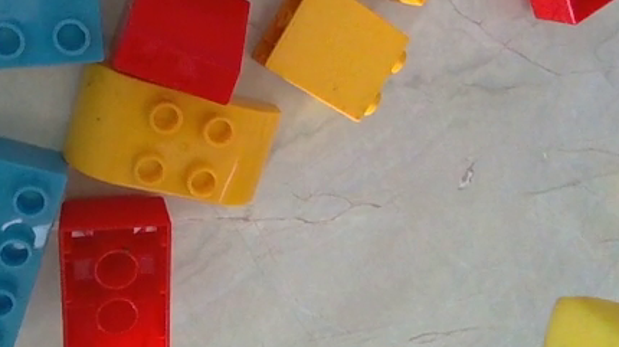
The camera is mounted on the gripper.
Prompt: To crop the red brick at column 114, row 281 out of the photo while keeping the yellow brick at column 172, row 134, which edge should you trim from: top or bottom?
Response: Bottom.

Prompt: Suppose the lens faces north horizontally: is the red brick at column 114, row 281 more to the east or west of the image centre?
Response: West.

